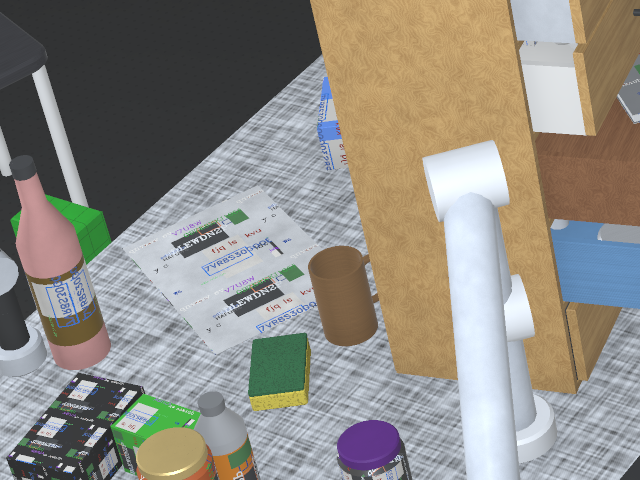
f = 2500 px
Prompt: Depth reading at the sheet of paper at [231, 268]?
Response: 3.30 metres.

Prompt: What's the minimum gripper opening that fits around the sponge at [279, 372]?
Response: 0.07 metres.

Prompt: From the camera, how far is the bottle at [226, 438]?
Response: 2.86 metres.

